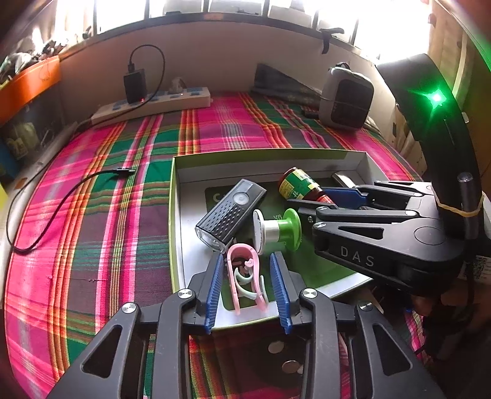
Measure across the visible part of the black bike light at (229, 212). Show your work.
Physical size ≈ 2.5 cm
Endpoints: (217, 203), (243, 222)
Size in pixels = √((243 − 217)² + (222 − 203)²) = 32 px
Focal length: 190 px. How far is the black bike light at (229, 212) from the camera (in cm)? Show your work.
Distance from the camera = focal length × physical size ÷ size in pixels = 190 × 2.5 ÷ 32 = 14.8 cm
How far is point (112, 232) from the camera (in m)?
0.14
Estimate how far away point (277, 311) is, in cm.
11.9
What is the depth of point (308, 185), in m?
0.16
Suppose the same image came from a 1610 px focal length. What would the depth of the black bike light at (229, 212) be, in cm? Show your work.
Distance from the camera = focal length × physical size ÷ size in pixels = 1610 × 2.5 ÷ 32 = 125.8 cm
